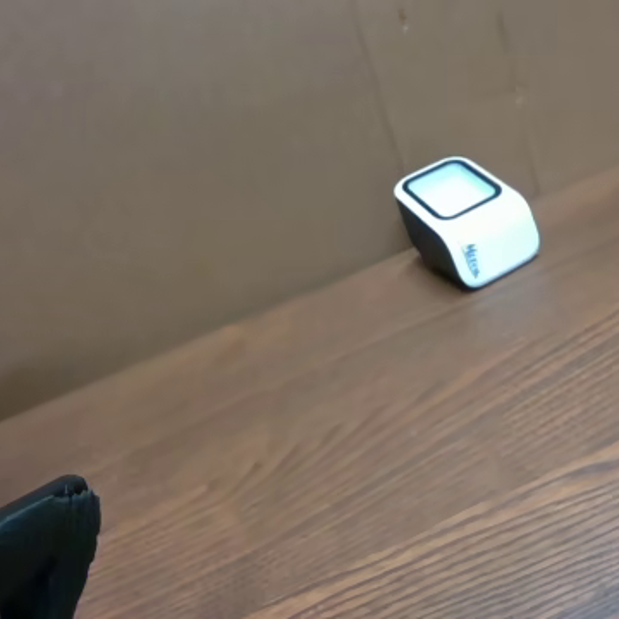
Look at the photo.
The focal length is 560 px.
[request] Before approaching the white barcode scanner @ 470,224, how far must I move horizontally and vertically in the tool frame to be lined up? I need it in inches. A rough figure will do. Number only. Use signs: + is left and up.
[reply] (-3, -3)
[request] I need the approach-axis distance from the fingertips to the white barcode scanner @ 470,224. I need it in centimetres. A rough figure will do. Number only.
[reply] 41
